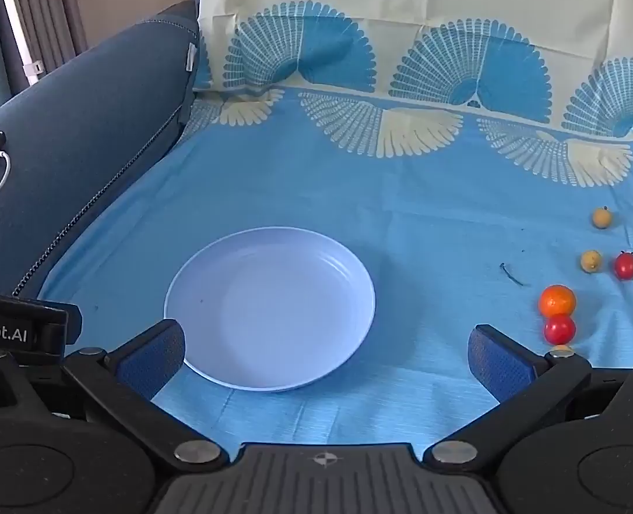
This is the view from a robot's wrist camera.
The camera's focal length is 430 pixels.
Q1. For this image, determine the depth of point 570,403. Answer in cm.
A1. It's roughly 7.5 centimeters from the lens.

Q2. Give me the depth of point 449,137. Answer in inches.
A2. It's 23.7 inches away.

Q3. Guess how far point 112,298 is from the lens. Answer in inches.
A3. Its depth is about 16.7 inches.

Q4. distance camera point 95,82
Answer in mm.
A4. 506 millimeters.

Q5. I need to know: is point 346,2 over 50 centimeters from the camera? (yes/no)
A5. Yes

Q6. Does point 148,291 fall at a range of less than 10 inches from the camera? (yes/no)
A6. No

